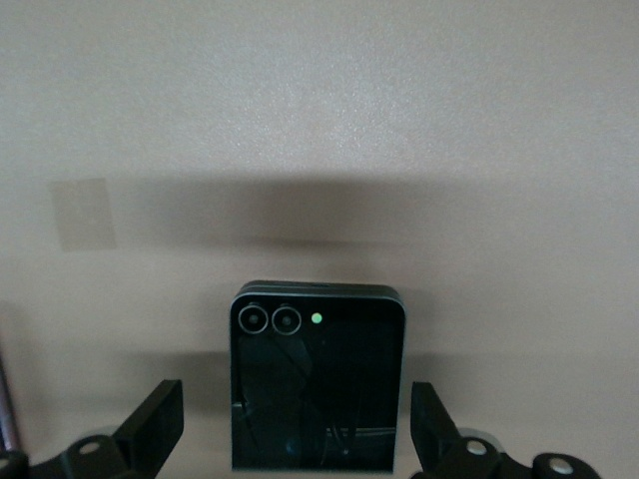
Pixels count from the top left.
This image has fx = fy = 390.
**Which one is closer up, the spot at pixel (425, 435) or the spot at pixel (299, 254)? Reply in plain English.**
The spot at pixel (425, 435).

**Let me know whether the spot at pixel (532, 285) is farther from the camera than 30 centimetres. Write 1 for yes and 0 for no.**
0

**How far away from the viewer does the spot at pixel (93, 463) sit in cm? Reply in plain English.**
Its depth is about 9.9 centimetres.

